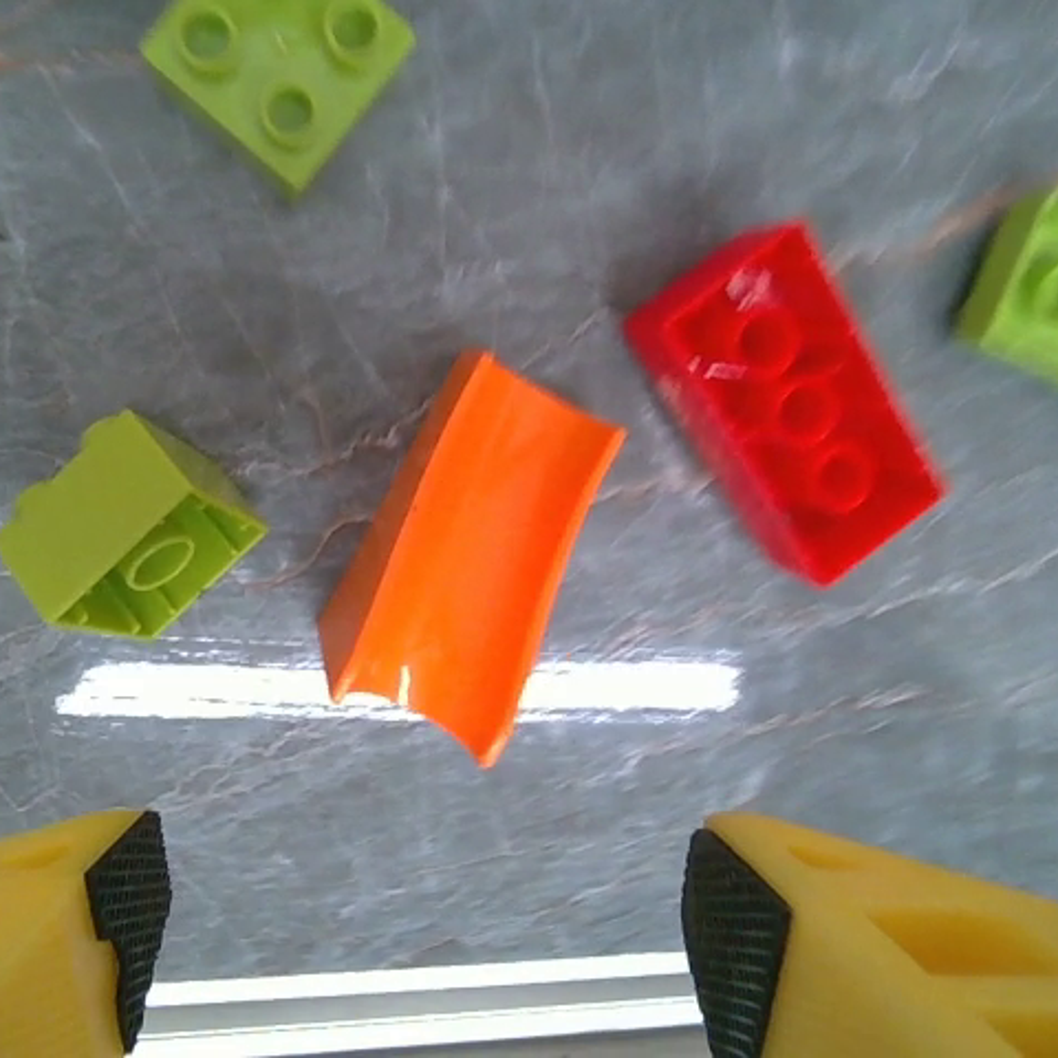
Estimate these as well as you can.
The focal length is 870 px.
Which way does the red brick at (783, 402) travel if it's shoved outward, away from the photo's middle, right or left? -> Right.
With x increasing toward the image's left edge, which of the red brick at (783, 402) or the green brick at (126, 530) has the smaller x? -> The red brick.
